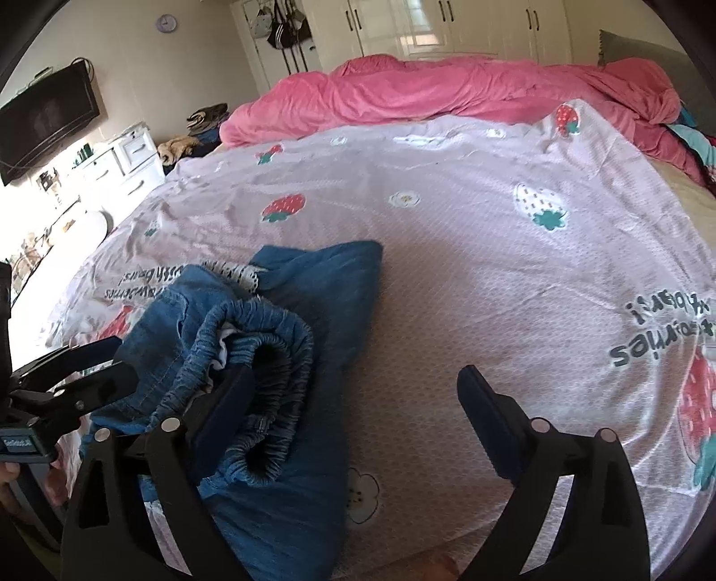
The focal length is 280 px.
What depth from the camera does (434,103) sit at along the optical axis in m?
0.513

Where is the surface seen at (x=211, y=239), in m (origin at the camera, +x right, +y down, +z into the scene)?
(-0.184, -0.070, 0.312)

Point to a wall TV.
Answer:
(45, 120)

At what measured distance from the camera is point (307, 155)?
1.440ft

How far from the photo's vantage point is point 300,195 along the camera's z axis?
33.9cm

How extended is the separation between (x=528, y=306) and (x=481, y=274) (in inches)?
1.74

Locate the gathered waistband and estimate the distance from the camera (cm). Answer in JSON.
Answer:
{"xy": [264, 371], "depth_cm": 12.4}

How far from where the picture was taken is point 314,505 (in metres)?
0.091

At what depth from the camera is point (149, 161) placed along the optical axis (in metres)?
1.107

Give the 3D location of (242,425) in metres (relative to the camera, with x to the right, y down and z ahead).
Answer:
(-0.049, 0.058, 0.103)

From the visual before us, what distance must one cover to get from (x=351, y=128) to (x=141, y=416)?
54.7 cm

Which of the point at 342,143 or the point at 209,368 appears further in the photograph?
the point at 342,143

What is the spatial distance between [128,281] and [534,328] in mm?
484

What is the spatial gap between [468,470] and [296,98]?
77.4 centimetres

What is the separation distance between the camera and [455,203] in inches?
10.16

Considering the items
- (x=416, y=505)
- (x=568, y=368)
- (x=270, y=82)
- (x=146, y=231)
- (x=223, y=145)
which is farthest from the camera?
(x=270, y=82)

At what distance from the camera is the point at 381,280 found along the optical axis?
8.25 inches

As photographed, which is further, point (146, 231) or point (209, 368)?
point (146, 231)

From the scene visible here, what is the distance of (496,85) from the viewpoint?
1.478 ft
